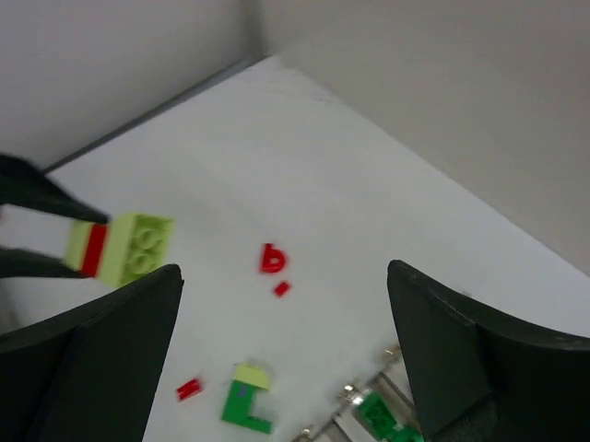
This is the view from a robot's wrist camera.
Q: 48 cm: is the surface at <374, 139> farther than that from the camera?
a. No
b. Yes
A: b
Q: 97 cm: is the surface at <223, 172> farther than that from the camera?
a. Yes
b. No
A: b
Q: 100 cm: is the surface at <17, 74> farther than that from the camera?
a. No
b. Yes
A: a
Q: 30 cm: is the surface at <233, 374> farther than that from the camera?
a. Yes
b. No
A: a
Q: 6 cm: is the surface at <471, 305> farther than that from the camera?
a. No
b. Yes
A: b
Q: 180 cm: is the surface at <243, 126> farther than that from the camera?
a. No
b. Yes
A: a
